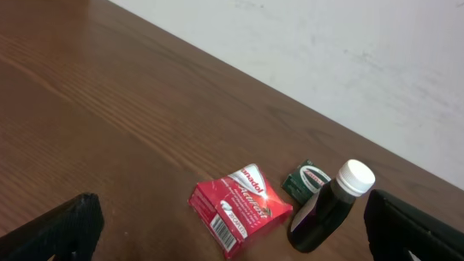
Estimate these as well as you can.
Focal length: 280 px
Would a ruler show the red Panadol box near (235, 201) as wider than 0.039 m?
yes
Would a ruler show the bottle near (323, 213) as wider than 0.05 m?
no
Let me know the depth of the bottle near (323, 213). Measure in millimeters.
274 mm
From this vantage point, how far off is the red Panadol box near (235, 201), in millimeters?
272 mm
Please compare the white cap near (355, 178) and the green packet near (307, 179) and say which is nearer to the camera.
the white cap
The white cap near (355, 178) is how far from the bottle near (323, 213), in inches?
1.9 in
